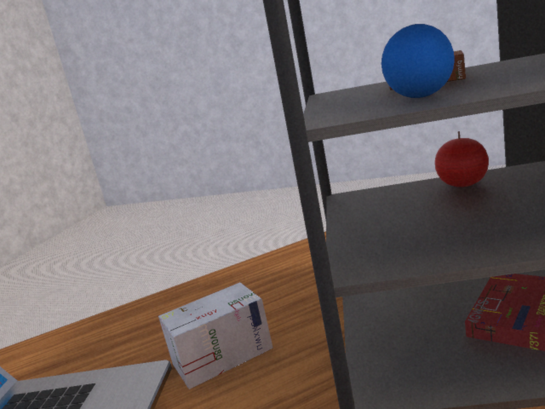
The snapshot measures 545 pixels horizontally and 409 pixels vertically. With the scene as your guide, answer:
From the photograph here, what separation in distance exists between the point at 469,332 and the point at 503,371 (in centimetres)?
6.9

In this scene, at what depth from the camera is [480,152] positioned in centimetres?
61.8

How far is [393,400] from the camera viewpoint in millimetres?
510

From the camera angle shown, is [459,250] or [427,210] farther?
[427,210]

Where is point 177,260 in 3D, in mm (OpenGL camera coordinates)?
(-539, -318, -2875)

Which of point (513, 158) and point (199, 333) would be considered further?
point (513, 158)

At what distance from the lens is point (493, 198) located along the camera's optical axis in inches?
23.08

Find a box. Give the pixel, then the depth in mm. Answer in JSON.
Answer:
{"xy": [215, 333], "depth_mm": 622}

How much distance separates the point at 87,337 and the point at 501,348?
0.608 meters

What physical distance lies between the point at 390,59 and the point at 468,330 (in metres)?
0.336

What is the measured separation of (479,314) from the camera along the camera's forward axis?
0.585 metres

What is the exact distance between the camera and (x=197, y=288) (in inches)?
35.22

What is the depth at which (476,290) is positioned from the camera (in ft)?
2.222

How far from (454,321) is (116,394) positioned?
42.9cm

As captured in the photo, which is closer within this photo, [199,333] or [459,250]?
[459,250]

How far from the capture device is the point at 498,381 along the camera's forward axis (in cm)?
50.3

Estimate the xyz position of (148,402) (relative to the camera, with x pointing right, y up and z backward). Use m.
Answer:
(-0.144, -0.232, -0.592)

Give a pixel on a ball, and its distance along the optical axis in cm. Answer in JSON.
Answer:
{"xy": [417, 60], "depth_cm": 42.9}

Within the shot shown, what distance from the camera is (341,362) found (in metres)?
0.471
